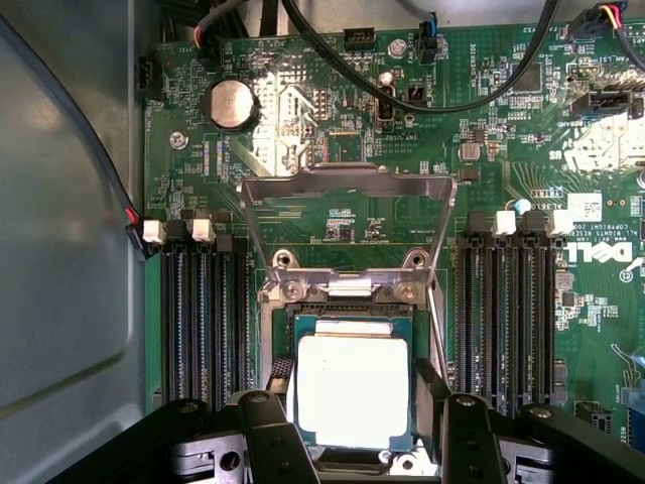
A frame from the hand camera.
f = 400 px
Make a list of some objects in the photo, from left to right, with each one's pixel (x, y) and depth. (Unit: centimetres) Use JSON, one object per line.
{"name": "black cable", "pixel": [60, 96], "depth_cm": 12.9}
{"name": "black RAM slot", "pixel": [169, 383], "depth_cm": 17.4}
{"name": "black RAM slot", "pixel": [219, 371], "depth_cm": 16.9}
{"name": "black RAM slot", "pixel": [242, 266], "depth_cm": 16.9}
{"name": "metal CPU socket bracket", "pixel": [286, 282], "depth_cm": 16.3}
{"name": "black RAM slot", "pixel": [463, 323], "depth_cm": 16.1}
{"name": "black RAM slot", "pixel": [490, 276], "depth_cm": 15.9}
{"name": "black RAM slot", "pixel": [513, 361], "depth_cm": 15.8}
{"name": "green motherboard", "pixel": [529, 144], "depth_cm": 16.1}
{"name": "black RAM slot", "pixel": [538, 328], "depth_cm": 15.7}
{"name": "black RAM slot", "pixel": [548, 324], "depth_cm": 15.7}

